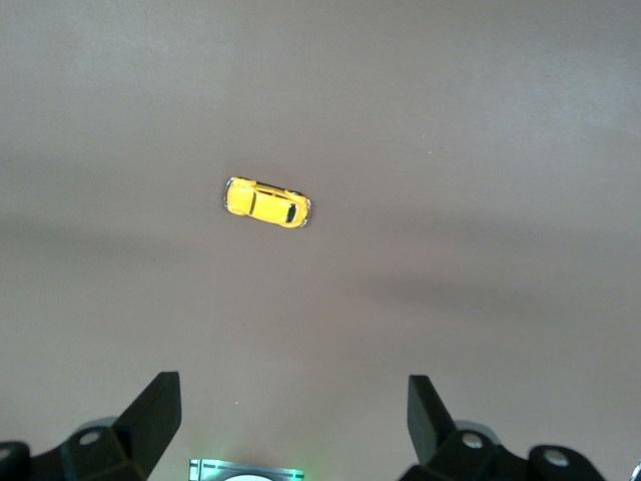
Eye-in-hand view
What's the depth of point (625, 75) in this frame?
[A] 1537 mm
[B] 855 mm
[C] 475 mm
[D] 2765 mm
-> [C]
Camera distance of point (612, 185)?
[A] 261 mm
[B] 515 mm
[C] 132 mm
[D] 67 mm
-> [B]
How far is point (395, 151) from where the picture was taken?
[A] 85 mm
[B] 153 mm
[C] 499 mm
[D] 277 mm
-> [C]
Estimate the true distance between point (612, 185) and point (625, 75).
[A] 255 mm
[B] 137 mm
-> [B]
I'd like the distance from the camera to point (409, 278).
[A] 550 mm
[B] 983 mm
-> [A]
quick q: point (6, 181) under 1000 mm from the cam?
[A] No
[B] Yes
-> [B]
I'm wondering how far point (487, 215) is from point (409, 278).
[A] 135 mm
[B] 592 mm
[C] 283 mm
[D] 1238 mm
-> [A]
